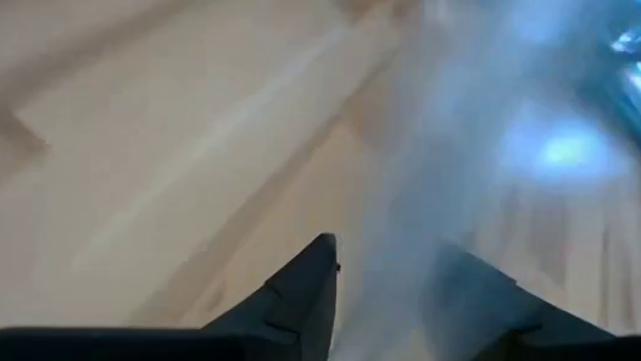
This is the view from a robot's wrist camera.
**Question:** how far away is point column 492, row 64 from the camera in this shot
Roughly is fine.
**Answer:** Estimated at 17 in.

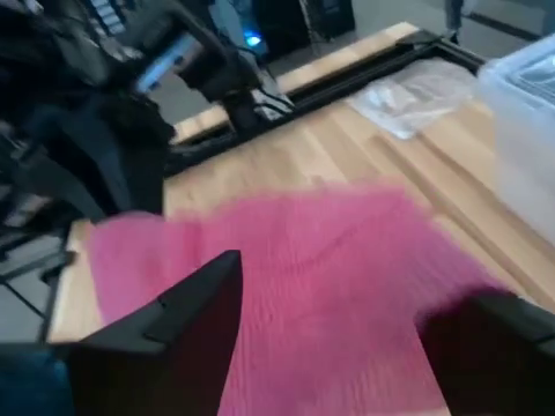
**Question:** how far away is point column 182, row 45 from the camera in this shot
Roughly is fine.
**Answer:** Estimated at 8 in.

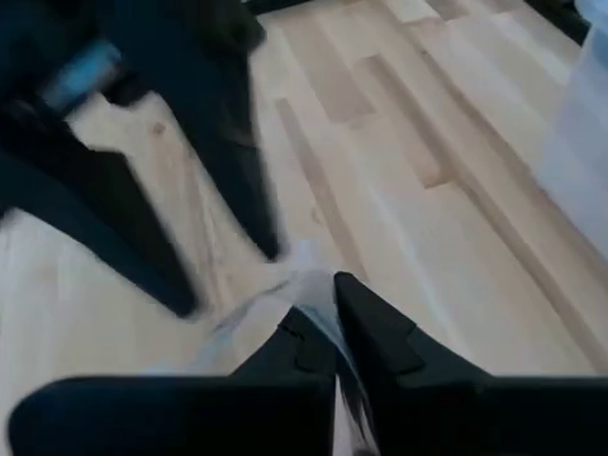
**Question:** how far away is point column 52, row 132 from the camera in this shot
Roughly is fine.
**Answer:** Estimated at 5 in.

